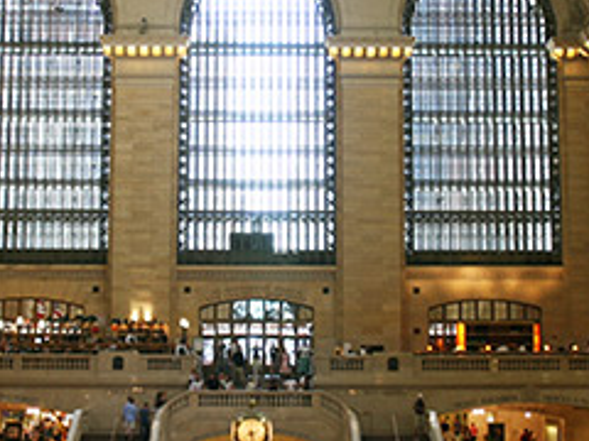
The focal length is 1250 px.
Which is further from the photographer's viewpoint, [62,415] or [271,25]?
[271,25]

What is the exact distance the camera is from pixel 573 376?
1369 inches

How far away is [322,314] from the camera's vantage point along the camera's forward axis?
41.8 m

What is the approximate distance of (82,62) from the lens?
43001mm

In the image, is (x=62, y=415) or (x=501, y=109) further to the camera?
(x=501, y=109)

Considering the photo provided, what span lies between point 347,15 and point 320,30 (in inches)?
55.4

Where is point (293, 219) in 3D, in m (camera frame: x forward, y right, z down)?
(42.65, -0.05, -0.05)

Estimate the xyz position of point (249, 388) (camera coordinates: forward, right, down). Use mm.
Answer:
(31623, -1150, 4231)

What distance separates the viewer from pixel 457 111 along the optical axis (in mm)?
43308

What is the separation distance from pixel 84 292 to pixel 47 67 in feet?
26.1

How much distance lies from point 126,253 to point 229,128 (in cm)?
566

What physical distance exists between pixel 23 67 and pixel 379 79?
12.3m

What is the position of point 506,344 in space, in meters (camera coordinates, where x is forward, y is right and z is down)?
(42.07, 7.09, 4.13)

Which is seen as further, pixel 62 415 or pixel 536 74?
pixel 536 74

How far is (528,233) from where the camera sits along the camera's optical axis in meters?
42.8

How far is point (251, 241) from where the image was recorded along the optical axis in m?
42.3

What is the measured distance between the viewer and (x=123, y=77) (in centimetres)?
4217

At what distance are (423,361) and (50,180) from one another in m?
15.3

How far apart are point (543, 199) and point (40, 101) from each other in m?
17.6

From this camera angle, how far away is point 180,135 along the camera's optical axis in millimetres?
42614

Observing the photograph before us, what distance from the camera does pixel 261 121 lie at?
42997 mm
